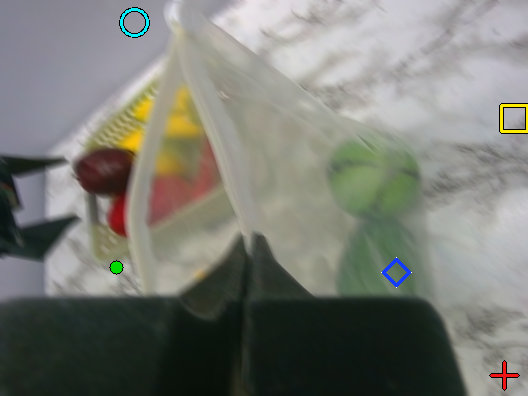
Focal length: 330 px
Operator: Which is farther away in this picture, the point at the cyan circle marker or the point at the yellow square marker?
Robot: I'd go with the point at the cyan circle marker.
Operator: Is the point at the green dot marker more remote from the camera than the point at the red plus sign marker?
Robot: yep
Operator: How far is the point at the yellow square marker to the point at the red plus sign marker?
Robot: My estimate is 22 centimeters.
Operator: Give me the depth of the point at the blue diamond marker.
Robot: 32 centimeters, roughly.
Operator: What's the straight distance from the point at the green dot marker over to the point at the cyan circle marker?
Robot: It's about 41 centimeters.
